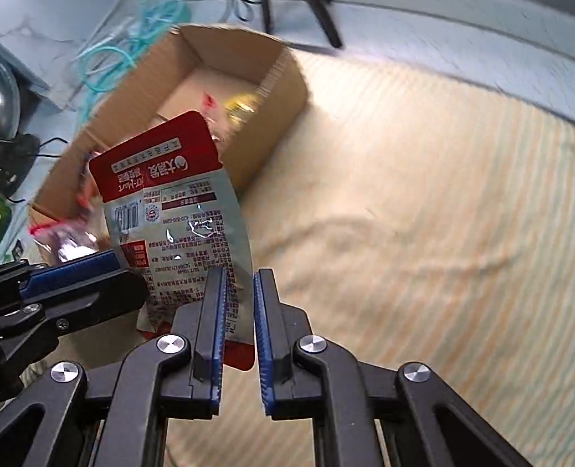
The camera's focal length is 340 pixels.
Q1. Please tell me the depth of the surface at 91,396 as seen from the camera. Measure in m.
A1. 0.061 meters

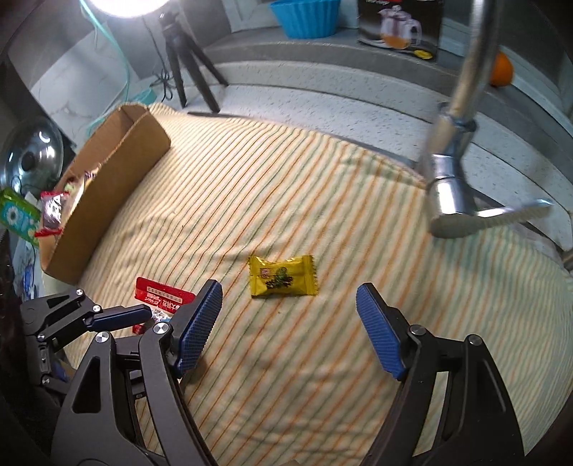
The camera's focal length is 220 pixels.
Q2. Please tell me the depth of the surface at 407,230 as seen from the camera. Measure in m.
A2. 0.152 meters

